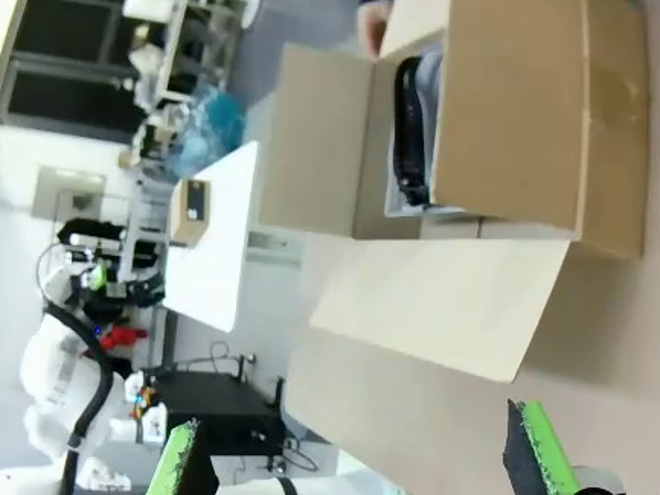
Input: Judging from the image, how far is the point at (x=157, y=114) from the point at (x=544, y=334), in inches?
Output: Roughly 153.3in in a straight line.
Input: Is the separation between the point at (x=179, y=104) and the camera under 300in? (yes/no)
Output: Yes
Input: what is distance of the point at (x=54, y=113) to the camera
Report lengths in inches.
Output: Depth: 181.2in.
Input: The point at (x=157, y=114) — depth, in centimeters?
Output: That's 395.3cm.
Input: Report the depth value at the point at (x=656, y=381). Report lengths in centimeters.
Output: It's 40.6cm away.
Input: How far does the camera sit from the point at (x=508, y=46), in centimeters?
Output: It's about 38.5cm away.
